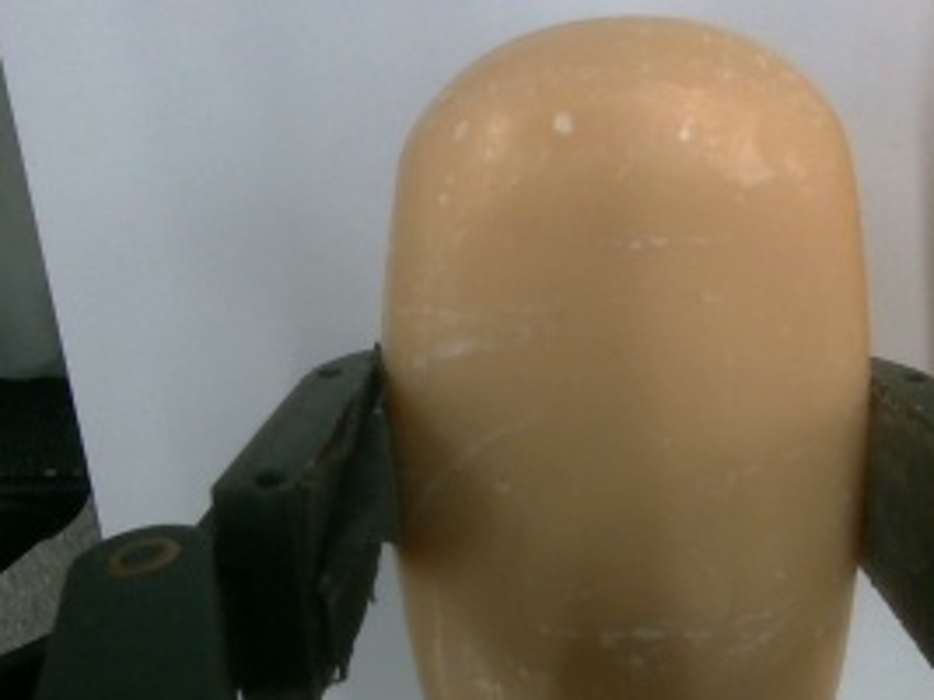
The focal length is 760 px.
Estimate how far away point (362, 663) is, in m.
0.17
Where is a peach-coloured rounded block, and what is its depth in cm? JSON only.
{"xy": [627, 309], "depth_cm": 7.1}
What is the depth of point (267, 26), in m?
0.14
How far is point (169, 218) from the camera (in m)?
0.15
